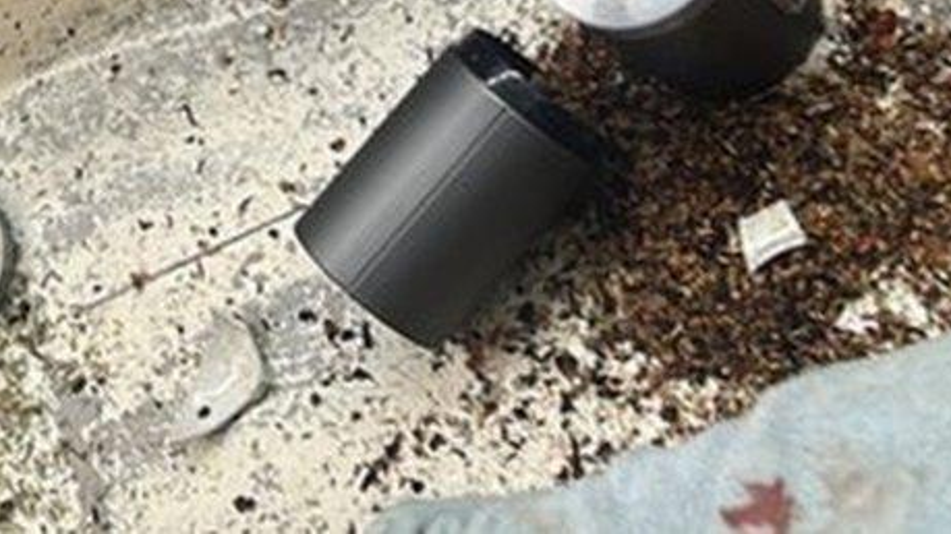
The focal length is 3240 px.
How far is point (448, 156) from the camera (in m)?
1.18
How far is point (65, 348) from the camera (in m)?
1.30
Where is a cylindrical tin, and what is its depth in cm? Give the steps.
Position in the image: (450, 189)
Edge pixels: (355, 297), (541, 94)
Size in the image = √((541 − 355)² + (297 − 94)²) = 275 px
Real size ≈ 10.1 cm
Depth = focal length × real size ÷ size in the image = 3240 × 10.1 ÷ 275 = 119.0 cm
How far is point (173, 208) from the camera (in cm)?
129.0
